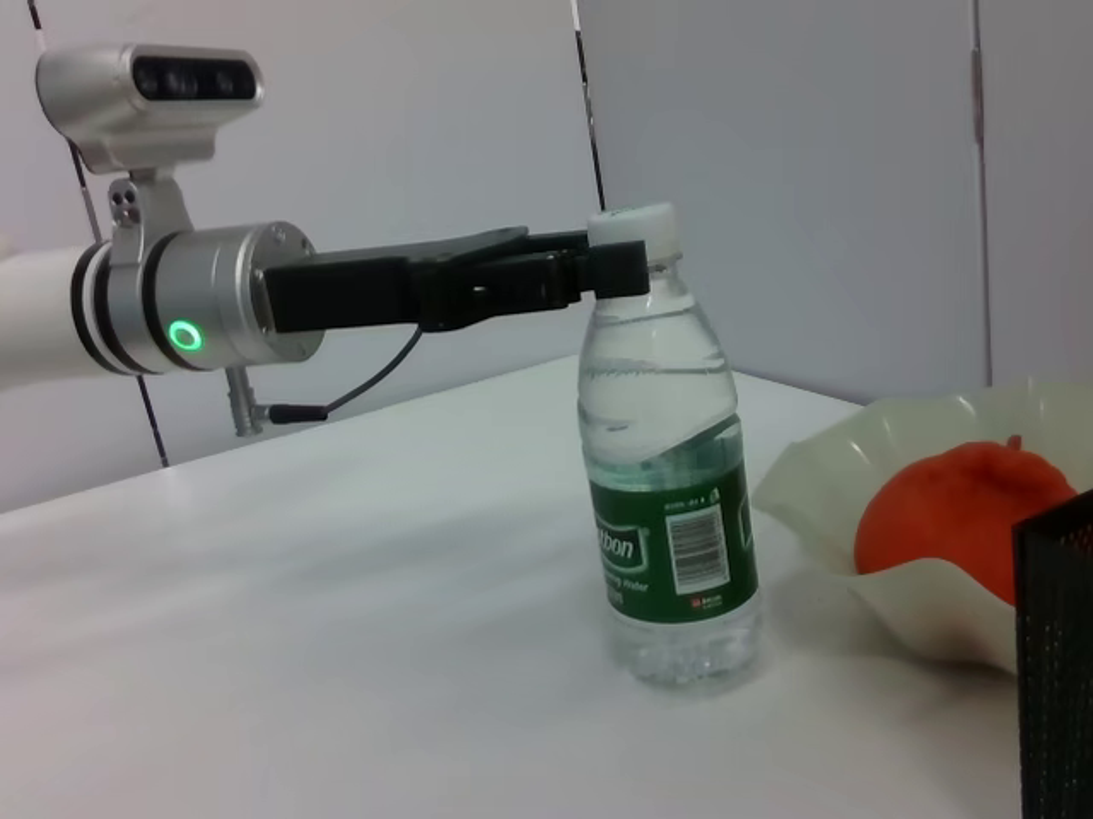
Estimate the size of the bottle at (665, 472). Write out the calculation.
Actual size ≈ 17.3 cm
Edges: (633, 211), (692, 683)
Size in pixels = √((692 − 633)² + (683 − 211)²) = 476 px
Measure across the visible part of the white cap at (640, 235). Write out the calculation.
Actual size ≈ 3.0 cm
Edges: (590, 243), (677, 230)
Size in pixels = √((677 − 590)² + (243 − 230)²) = 88 px
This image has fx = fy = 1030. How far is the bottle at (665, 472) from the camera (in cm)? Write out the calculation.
Depth = focal length × actual size / size in pixels = 1030 × 17.3 / 476 = 37.4 cm
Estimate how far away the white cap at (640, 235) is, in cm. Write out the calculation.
Depth = focal length × actual size / size in pixels = 1030 × 3.0 / 88 = 35.1 cm
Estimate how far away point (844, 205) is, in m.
0.641
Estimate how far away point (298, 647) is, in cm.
48.2
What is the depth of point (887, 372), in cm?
64.8
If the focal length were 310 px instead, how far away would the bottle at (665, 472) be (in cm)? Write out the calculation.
Depth = focal length × actual size / size in pixels = 310 × 17.3 / 476 = 11.3 cm
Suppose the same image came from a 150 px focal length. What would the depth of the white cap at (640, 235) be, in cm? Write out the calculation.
Depth = focal length × actual size / size in pixels = 150 × 3.0 / 88 = 5.1 cm
